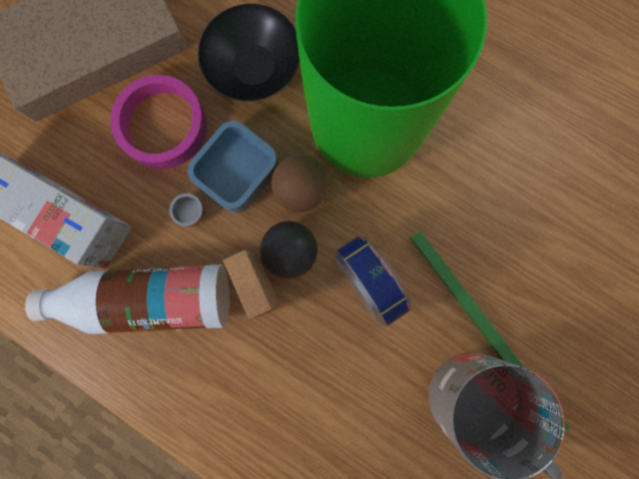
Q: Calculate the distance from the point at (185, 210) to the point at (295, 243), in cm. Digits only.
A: 13.7
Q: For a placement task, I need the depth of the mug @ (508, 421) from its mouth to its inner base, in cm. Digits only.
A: 9.0
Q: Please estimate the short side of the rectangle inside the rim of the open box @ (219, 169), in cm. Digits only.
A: 5.8
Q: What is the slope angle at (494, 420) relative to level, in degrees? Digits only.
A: 0
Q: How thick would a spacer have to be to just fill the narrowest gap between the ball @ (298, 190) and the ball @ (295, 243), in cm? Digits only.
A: 1.1
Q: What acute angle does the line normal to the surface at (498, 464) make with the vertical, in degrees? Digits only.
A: 90
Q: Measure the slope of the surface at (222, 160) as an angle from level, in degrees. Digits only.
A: 0
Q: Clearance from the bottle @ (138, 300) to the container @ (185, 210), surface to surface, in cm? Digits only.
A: 4.3
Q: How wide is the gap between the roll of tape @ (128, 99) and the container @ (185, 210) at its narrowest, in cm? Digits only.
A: 3.7
